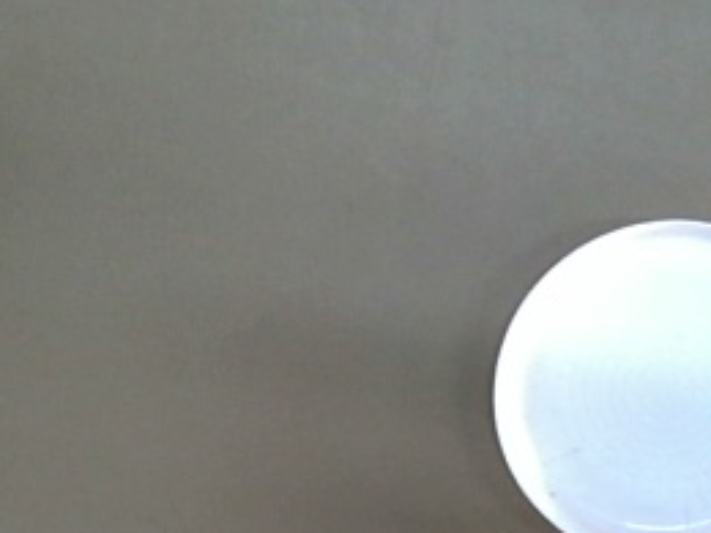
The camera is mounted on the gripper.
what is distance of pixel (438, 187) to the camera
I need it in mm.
~568 millimetres

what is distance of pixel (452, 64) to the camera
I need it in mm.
~561 millimetres

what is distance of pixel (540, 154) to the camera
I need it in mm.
~558 millimetres

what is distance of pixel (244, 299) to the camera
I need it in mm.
~589 millimetres

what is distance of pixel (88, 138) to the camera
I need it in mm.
~595 millimetres

